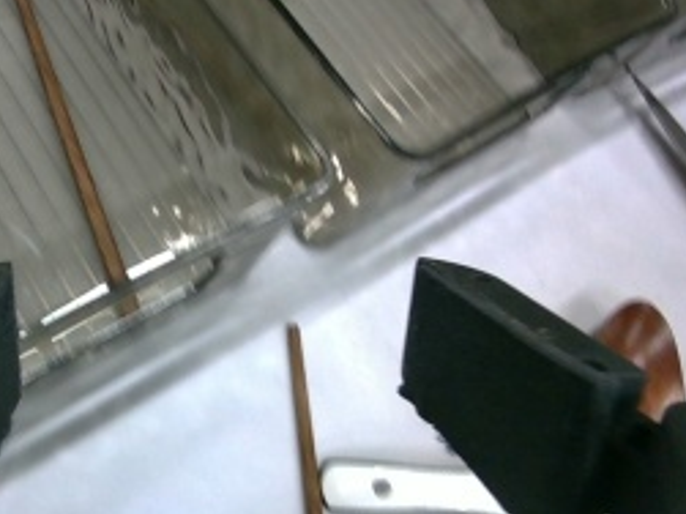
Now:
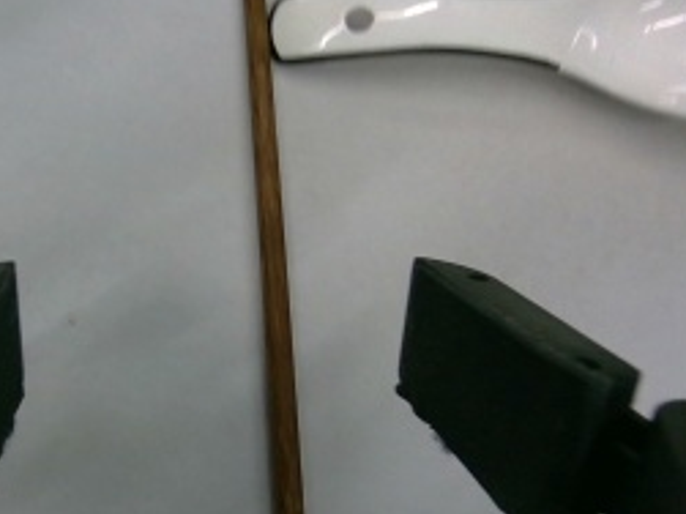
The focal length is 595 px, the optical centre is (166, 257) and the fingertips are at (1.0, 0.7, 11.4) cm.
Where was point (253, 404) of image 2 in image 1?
out of view
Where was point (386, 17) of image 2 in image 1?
[400, 487]
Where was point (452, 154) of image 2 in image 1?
out of view
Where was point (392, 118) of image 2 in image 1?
out of view
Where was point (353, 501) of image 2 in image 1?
out of view
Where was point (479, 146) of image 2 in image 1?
out of view
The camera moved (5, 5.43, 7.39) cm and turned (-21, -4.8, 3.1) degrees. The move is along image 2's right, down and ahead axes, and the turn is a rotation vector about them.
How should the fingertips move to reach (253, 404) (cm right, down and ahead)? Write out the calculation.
In image 1: out of view, so can't triangulate
Estimated depth ≈ 14.5 cm
Right of the camera = (x − centre x) × depth ÷ focal length = (253 − 166) × 14.5 ÷ 595 = 2.1 cm
Down from the camera = (y − centre y) × depth ÷ focal length = (404 − 257) × 14.5 ÷ 595 = 3.6 cm
Offset = (right, down, depth) − fingertips = (2.1, 3.6, 14.5) − (1.0, 0.7, 11.4) = (1.1, 2.9, 3.1) cm
If I closed now, would that point be between the fingertips? no
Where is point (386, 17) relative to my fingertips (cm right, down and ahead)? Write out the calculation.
In image 1: (400, 487)
Lens distortion: small
Corrected for the turn = (400, 487) rotated by (21, 4.8, -3.1) degrees = (448, 249)
Parallax in y = 249 − 17 = 232 px
Pixels from centre = 249 − 257 = -8 px
Depth = (focal length × move down − pixels from centre × move ahead) ÷ parallax = (595 × 5.43 − (-8) × 7.39) ÷ 232 = (3230.85 − (-59.12)) ÷ 232 = 3289.97 ÷ 232 = 14.2 cm
Right of the camera = (x − centre x) × depth ÷ focal length = (386 − 166) × 14.2 ÷ 595 = 5.3 cm
Down from the camera = (y − centre y) × depth ÷ focal length = (17 − 257) × 14.2 ÷ 595 = -5.7 cm
Offset = (right, down, depth) − fingertips = (5.3, -5.7, 14.2) − (1.0, 0.7, 11.4) = (4.3, -6.4, 2.8) cm
If I closed now, would that point be between the fingertips? no
